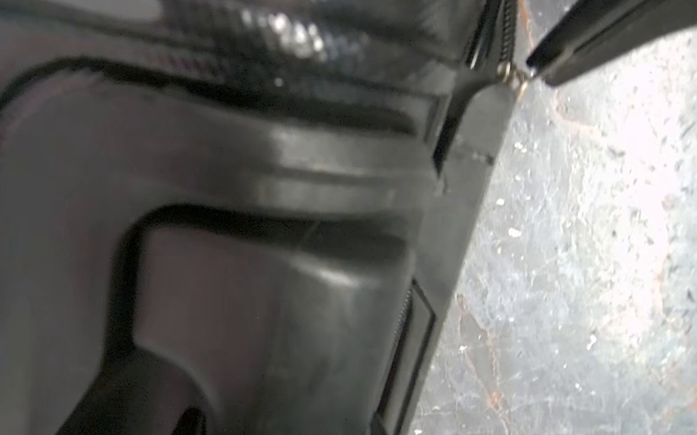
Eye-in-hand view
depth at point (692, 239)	0.261m
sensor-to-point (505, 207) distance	0.268m
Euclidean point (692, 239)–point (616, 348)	0.069m
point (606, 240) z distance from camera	0.267m
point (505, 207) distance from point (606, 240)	0.055m
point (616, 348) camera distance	0.280m
